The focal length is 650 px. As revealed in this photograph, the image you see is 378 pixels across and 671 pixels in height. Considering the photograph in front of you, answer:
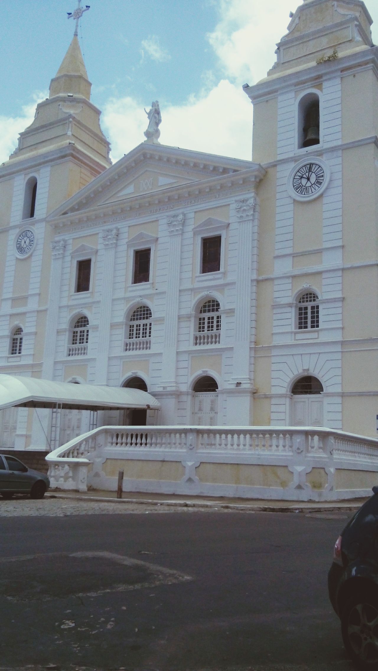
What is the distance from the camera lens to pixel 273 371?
24750 mm

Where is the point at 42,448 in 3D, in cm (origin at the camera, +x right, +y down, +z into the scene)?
(-668, 515, 2944)

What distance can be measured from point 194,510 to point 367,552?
415 inches

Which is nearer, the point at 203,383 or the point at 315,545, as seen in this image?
the point at 315,545

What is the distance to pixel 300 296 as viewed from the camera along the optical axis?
992 inches

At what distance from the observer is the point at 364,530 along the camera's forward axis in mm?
4336

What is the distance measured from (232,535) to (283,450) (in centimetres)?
722

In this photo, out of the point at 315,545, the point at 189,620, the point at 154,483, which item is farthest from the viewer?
the point at 154,483

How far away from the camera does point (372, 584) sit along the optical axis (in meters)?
4.09

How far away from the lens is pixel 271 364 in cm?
2488

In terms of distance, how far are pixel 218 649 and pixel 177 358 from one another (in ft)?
74.3

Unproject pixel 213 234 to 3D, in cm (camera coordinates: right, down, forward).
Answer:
(104, -435, 2784)

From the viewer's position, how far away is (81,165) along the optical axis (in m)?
34.5

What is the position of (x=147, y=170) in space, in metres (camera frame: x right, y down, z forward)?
(-1.97, -7.77, 30.44)

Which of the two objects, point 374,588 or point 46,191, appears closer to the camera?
point 374,588

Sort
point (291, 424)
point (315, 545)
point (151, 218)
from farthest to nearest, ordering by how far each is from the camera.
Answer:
point (151, 218), point (291, 424), point (315, 545)

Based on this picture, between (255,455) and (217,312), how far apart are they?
1061cm

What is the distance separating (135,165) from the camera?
3059 centimetres

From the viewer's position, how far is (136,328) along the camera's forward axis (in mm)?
29281

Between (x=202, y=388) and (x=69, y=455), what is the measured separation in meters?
8.72

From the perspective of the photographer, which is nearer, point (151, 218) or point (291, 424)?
point (291, 424)

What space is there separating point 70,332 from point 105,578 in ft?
83.3

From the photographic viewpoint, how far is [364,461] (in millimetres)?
18656
